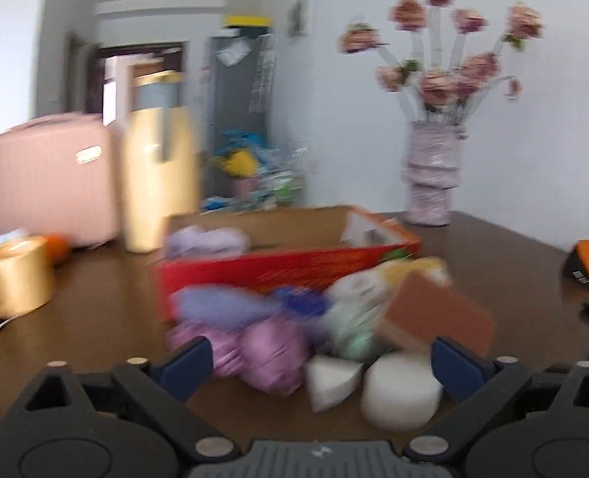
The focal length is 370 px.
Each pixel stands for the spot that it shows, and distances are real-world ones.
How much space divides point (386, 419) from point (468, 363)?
0.17 m

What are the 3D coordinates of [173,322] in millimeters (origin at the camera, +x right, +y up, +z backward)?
(-139, -94, -398)

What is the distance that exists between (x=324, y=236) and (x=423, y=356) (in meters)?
0.41

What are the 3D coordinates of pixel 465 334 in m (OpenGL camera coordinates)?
(0.146, -0.082, -0.284)

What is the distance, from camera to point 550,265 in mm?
571

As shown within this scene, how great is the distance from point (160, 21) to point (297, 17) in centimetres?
277.1

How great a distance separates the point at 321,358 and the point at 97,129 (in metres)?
0.54

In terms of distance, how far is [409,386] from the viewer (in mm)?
250

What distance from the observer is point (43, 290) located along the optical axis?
0.41m

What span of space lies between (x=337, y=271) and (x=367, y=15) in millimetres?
1438

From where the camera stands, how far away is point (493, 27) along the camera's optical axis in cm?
75.5

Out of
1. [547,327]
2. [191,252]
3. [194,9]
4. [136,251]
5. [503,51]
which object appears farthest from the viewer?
[194,9]

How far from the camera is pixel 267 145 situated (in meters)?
3.21

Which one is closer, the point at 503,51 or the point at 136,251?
the point at 136,251

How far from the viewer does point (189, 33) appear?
4108 mm

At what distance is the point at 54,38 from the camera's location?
7.573 feet

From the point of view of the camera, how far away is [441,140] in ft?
2.46

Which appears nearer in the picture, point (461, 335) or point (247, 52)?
point (461, 335)

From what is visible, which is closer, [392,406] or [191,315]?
[392,406]

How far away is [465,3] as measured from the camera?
2.731 feet

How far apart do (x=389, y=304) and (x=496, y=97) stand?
0.80 meters

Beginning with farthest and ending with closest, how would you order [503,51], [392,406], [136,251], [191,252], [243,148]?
[243,148] > [503,51] > [136,251] > [191,252] > [392,406]

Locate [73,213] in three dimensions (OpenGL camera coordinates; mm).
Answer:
(-406, 49, -585)
